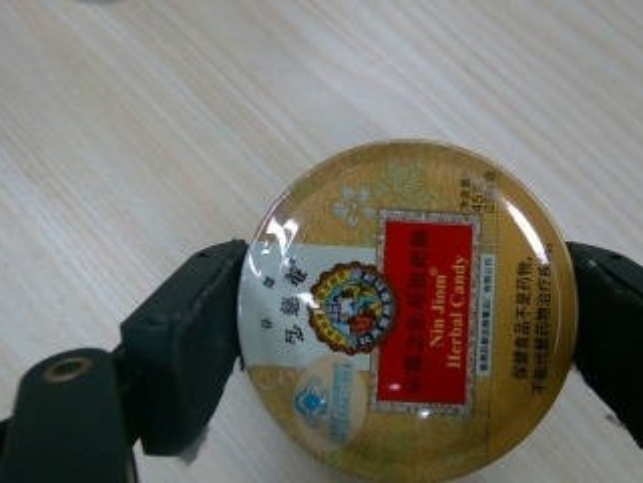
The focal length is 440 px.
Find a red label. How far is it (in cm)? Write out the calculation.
Location: (429, 246)
Opposite edges: (422, 401), (429, 224)
Size in the image = √((429 - 422)² + (401 - 224)²) = 177 px
Actual size ≈ 3.2 cm
Distance from the camera = focal length × actual size / size in the image = 440 × 3.2 / 177 = 8.0 cm
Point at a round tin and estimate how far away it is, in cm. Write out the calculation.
Location: (408, 312)
Opposite edges: (240, 310), (575, 310)
Size in the image = 575 - 240 = 335 px
Actual size ≈ 6.0 cm
Distance from the camera = focal length × actual size / size in the image = 440 × 6.0 / 335 = 7.9 cm
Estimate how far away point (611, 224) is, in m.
0.17
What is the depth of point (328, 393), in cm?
7.7
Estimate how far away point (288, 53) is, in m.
0.17
